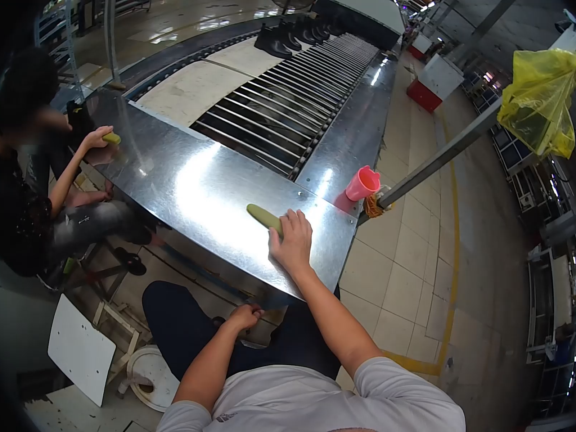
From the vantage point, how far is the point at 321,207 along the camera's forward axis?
25.53 inches

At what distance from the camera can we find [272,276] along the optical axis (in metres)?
0.522

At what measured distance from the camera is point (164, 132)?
61.2 cm

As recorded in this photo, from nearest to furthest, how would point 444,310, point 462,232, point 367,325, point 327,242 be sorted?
point 327,242 → point 367,325 → point 444,310 → point 462,232

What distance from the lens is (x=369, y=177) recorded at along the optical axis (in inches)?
24.74

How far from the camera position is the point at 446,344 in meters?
1.394

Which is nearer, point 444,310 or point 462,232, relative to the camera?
point 444,310

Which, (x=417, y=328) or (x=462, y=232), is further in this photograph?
(x=462, y=232)

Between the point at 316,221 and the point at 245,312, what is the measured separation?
1.079 feet

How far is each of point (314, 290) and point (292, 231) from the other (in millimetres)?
146

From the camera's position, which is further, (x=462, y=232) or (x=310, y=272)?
(x=462, y=232)

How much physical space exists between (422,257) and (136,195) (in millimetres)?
2027

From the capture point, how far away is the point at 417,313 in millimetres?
1448

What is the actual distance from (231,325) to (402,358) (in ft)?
4.792

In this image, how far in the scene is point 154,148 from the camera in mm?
582

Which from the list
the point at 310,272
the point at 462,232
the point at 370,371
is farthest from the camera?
the point at 462,232

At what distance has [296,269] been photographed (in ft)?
1.603

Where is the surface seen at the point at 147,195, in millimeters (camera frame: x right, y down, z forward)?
(-384, -58, 509)

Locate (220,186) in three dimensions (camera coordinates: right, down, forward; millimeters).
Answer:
(-188, -82, 594)

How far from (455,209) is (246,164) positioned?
261.7cm

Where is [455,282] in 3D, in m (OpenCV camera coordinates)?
(1.664, 0.664, 1.670)

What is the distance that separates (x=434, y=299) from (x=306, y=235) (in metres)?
1.752

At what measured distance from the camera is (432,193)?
2.068m
